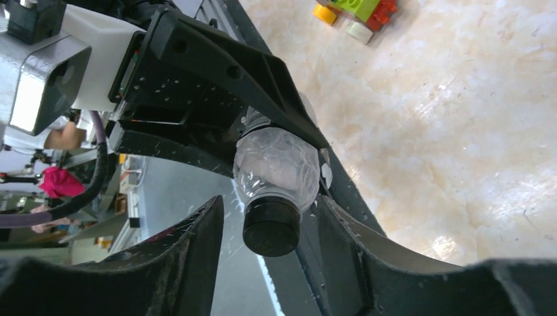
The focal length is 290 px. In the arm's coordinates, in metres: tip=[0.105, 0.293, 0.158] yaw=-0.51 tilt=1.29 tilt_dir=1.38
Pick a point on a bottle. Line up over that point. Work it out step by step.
Bottle: pixel (275, 159)
Spot straight below the gripper: (271, 199)
Offset right in the image ≈ -0.004 m
Offset up in the image ≈ 0.024 m
Image right, in the arm's axes = (cos(yaw), sin(yaw)) = (cos(-0.51), sin(-0.51)) = (0.873, -0.488)
Image up, in the arm's axes = (-sin(yaw), cos(yaw)) = (0.488, 0.873)
Move = offset right × image right + offset up × image up = -0.004 × (0.873, -0.488) + 0.024 × (0.488, 0.873) = (0.008, 0.023) m
New position = tip + move = (0.105, 0.293) + (0.008, 0.023) = (0.113, 0.316) m
Distance to move = √(0.008² + 0.023²) = 0.024 m
Lined up to begin with (within 0.02 m)? 0.024 ≥ 0.02, so no
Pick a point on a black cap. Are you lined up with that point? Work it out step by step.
Black cap: pixel (271, 223)
Spot straight below the gripper: (271, 199)
Offset right in the image ≈ 0.008 m
Offset up in the image ≈ -0.013 m
Image right, in the arm's axes = (cos(yaw), sin(yaw)) = (cos(-0.51), sin(-0.51)) = (0.873, -0.488)
Image up, in the arm's axes = (-sin(yaw), cos(yaw)) = (0.488, 0.873)
Move = offset right × image right + offset up × image up = 0.008 × (0.873, -0.488) + (-0.013) × (0.488, 0.873) = (0.001, -0.015) m
New position = tip + move = (0.105, 0.293) + (0.001, -0.015) = (0.106, 0.278) m
Distance to move = √(0.001² + (-0.015)²) = 0.015 m
Lined up (within 0.02 m)? 0.015 < 0.02, so yes
